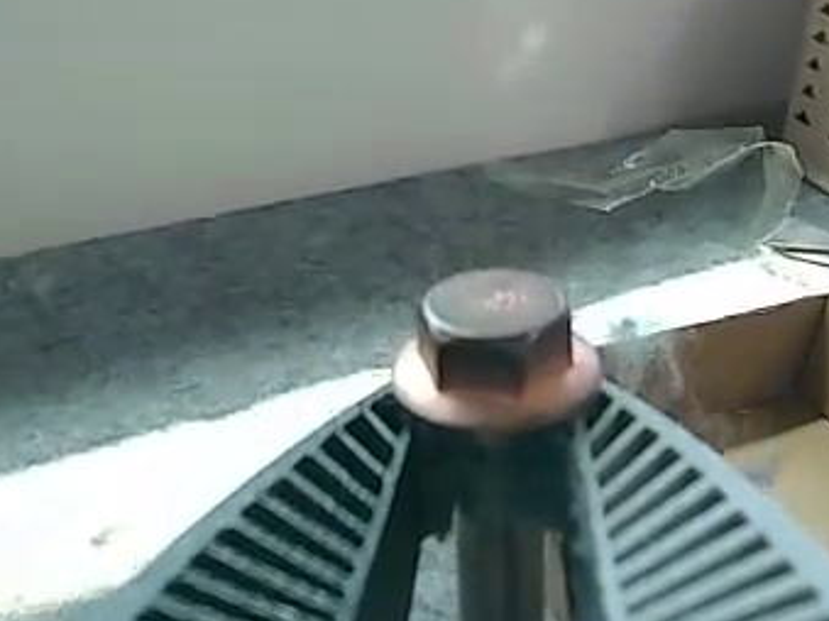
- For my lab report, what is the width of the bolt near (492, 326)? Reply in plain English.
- That'd be about 0.016 meters.
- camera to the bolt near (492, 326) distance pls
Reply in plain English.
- Close to 0.111 meters.
